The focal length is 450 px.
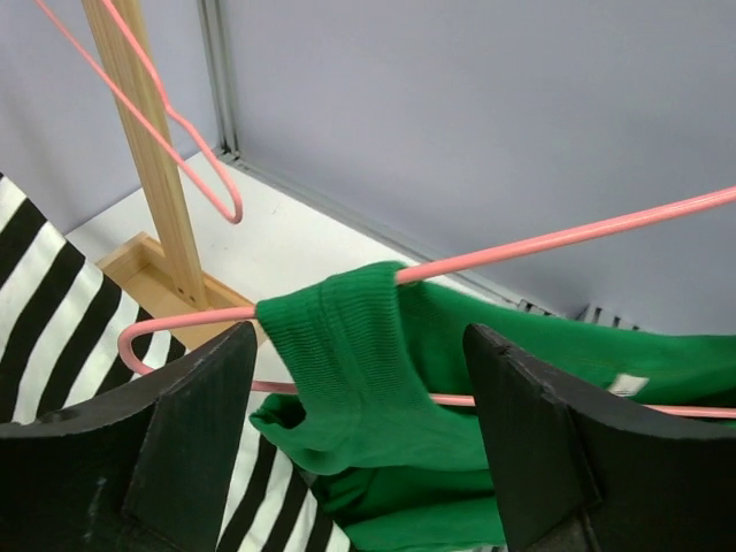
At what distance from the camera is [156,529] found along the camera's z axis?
0.266ft

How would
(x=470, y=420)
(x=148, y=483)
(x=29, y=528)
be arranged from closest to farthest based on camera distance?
(x=29, y=528) < (x=148, y=483) < (x=470, y=420)

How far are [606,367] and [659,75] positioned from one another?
44.3 cm

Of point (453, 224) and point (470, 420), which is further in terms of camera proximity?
point (453, 224)

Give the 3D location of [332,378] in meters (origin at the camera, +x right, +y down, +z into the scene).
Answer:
(-0.014, 0.038, 0.171)

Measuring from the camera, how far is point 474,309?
0.164m

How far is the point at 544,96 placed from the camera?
1.788ft

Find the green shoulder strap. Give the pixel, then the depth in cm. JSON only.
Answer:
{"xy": [357, 368], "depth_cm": 16.7}

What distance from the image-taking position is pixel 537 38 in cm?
50.9

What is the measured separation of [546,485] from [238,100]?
2.844ft

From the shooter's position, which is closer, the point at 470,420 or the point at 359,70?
the point at 470,420

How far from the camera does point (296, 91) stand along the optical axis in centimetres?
73.9

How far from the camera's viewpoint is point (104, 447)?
64 mm

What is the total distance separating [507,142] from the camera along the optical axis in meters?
0.608

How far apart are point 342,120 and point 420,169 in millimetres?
152

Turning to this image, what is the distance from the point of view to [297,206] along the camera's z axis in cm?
77.9

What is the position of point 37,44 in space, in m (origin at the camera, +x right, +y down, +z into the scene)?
(-0.401, -0.284, 0.535)

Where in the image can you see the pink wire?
(552,239)

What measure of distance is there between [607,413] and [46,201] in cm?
76.6
